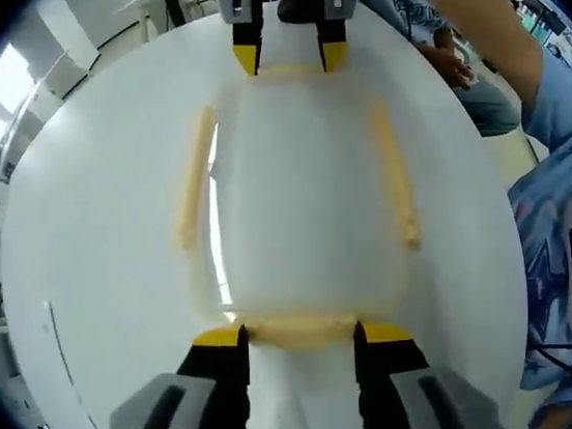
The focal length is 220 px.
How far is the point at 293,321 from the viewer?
11.2 cm

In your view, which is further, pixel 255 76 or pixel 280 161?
pixel 255 76

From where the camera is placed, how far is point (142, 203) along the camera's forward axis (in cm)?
15.7

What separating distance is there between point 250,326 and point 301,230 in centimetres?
6.8

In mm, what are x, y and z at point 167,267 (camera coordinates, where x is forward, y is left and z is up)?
(142, 89, -38)

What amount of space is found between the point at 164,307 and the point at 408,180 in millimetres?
207

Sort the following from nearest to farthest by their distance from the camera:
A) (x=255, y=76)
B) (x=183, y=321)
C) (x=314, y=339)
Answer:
(x=314, y=339) < (x=183, y=321) < (x=255, y=76)

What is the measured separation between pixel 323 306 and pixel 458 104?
0.844 ft

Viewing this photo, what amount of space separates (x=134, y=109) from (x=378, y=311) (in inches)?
12.53

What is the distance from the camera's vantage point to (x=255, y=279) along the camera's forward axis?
0.445 feet

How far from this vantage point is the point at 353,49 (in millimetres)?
194

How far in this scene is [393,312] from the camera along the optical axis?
123 mm

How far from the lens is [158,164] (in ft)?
0.544

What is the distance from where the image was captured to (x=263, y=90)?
17.8 cm

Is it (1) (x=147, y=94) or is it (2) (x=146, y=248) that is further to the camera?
(1) (x=147, y=94)

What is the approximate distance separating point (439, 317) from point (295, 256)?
11.8 cm

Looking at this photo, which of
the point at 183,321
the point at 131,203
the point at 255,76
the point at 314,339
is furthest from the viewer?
the point at 255,76

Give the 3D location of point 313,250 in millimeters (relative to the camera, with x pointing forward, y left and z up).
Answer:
(138, -18, -23)

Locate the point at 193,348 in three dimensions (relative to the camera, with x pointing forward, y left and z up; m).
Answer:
(0.074, 0.040, -0.056)

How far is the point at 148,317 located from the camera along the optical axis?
132 mm

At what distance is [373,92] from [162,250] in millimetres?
227

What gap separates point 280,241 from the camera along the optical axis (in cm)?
14.1

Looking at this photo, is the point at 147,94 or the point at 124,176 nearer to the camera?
the point at 124,176
